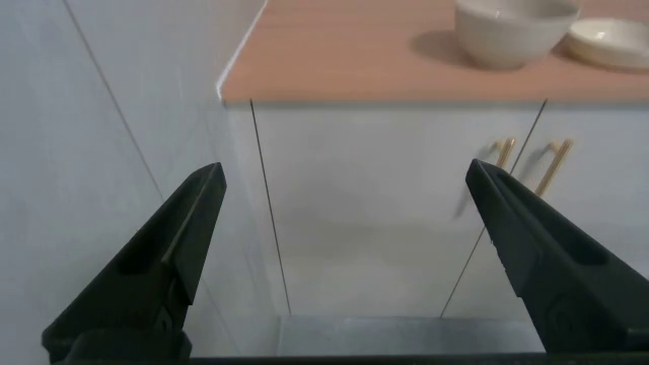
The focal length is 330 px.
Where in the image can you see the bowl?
[515,30]

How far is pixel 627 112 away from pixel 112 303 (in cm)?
50.3

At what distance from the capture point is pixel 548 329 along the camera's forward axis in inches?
3.35

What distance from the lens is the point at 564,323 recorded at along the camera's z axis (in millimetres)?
79

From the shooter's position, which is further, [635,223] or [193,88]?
[635,223]

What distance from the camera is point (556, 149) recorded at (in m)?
0.408

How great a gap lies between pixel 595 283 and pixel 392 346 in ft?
2.916

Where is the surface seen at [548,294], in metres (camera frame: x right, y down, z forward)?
(0.059, 0.028, 0.085)

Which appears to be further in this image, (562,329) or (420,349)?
(420,349)

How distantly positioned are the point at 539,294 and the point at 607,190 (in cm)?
50.2

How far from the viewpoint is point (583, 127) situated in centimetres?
38.1

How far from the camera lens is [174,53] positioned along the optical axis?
30.0cm

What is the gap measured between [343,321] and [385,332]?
117 millimetres

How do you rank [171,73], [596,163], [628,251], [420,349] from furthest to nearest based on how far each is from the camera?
1. [420,349]
2. [628,251]
3. [596,163]
4. [171,73]

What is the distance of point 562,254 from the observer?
8.1cm

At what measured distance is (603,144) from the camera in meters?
0.396

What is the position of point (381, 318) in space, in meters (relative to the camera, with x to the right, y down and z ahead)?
(0.160, 0.361, 0.899)

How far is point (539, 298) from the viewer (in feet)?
0.289
